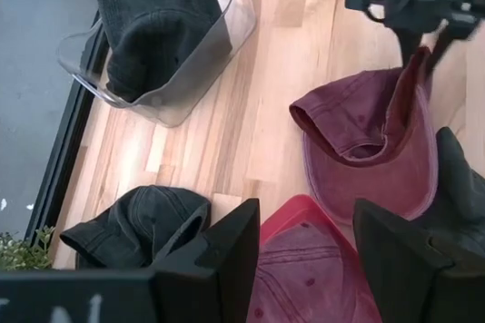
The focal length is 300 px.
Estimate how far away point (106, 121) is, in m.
0.48
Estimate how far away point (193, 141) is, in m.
0.45
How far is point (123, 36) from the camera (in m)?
0.38
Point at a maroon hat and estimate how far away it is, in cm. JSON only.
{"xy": [362, 119], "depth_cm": 37.9}
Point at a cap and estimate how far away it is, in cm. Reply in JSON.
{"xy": [158, 215], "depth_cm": 39.0}
